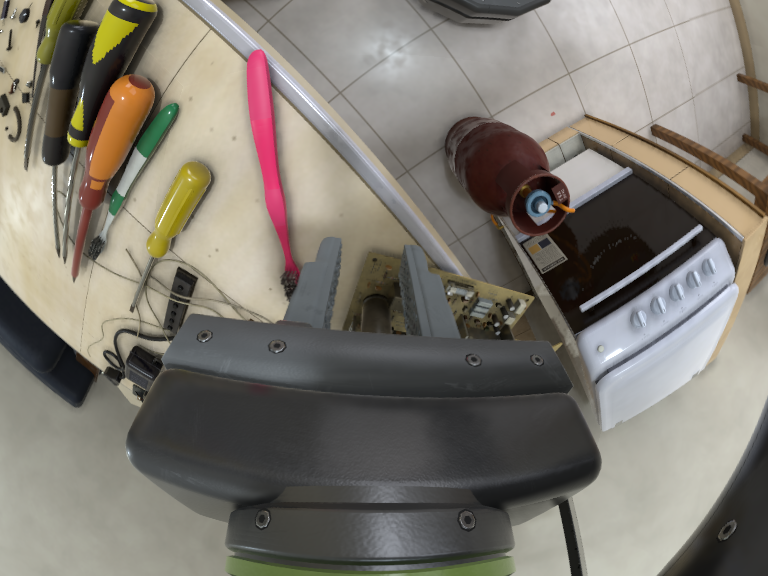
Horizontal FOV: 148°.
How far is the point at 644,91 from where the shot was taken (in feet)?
2.600

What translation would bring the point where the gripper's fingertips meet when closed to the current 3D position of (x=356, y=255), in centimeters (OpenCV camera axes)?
(-1.3, -0.7, 5.6)

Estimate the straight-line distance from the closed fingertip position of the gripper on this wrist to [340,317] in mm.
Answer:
112

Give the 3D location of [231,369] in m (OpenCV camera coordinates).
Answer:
(-0.035, 0.019, 0.061)

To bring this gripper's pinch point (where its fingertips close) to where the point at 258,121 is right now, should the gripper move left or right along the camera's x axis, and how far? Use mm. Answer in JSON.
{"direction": "left", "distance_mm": 65}

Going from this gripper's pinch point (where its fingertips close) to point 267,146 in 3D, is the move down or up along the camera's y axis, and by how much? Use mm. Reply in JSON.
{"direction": "up", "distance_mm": 67}

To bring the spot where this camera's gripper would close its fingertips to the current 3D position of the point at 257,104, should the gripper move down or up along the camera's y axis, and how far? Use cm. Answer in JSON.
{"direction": "up", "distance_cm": 8.7}

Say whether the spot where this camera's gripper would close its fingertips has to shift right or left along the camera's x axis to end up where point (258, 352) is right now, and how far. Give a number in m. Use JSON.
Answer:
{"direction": "left", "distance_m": 0.023}

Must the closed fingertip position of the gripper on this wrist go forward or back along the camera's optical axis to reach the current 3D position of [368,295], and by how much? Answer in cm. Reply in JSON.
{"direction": "forward", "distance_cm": 7.6}

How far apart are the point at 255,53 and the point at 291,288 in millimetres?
170

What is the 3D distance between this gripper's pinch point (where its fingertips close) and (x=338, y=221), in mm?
53

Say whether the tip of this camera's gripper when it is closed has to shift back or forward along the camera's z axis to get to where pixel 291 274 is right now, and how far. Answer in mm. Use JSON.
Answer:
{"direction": "forward", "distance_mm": 54}

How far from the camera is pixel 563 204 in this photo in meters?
0.640

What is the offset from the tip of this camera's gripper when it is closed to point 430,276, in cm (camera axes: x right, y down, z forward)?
(2.8, 1.2, -3.1)

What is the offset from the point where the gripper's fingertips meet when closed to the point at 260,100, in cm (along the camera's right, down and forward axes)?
(-6.3, -8.9, -2.8)

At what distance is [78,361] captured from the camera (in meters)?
0.926

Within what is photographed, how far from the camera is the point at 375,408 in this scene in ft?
0.191

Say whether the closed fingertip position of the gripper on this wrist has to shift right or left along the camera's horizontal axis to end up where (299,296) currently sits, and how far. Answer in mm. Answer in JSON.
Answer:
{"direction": "left", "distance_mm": 24}
